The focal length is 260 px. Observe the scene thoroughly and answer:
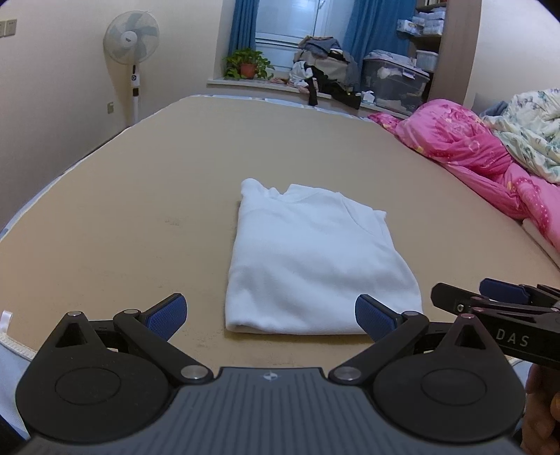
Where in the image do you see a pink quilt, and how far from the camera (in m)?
(473, 154), 0.871 m

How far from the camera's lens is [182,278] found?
306 mm

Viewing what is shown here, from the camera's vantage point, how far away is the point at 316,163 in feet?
2.247

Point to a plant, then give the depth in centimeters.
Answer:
(247, 65), 195.4 centimeters

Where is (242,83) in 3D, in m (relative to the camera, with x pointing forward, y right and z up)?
(1.830, -0.252, 1.192)

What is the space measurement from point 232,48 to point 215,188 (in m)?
2.272

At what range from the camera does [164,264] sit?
319 millimetres

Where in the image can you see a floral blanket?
[532, 137]

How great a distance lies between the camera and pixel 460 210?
0.643 metres

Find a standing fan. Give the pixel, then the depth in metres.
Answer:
(132,39), 1.209 metres

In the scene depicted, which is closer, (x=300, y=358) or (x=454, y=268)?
(x=300, y=358)

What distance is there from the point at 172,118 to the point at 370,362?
104.7cm

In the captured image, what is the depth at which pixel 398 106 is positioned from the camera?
190.8 cm

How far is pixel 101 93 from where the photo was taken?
1381 millimetres

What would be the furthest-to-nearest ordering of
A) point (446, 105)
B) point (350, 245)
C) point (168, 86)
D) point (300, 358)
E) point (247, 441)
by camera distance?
point (168, 86), point (446, 105), point (350, 245), point (300, 358), point (247, 441)

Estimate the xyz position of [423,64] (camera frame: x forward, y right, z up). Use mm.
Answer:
(1852, 1475, 1663)

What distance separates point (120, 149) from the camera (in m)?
0.607

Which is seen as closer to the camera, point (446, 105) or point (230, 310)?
point (230, 310)

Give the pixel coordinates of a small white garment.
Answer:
(315, 259)

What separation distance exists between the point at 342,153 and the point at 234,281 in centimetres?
66.6

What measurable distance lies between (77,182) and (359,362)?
0.612 meters

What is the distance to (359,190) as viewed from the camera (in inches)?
23.31
